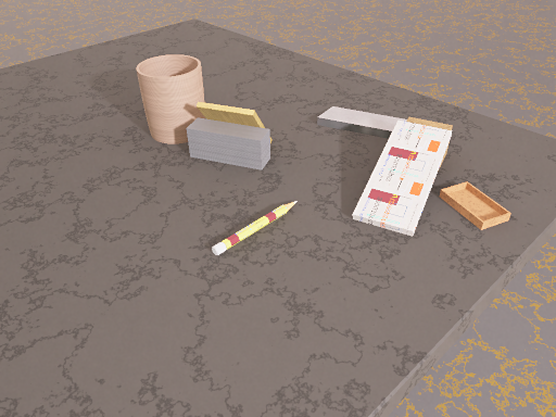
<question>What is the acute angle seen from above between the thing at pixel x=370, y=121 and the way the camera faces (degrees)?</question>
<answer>About 65°</answer>
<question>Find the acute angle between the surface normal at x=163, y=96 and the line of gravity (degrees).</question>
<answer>About 89°</answer>
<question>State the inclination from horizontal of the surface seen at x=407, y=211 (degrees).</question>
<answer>About 17°</answer>
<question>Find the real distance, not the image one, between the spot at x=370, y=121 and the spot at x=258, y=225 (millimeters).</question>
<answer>About 275 mm</answer>
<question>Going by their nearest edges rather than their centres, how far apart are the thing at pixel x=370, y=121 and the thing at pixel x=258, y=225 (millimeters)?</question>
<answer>About 188 mm</answer>
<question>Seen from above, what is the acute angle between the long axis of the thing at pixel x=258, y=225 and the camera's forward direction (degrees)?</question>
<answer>About 46°</answer>
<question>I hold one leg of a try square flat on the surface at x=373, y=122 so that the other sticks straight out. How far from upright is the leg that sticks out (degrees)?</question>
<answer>About 9°</answer>
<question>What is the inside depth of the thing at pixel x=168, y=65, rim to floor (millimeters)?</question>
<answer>About 86 mm</answer>
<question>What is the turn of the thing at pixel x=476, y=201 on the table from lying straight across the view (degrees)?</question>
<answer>About 66°</answer>
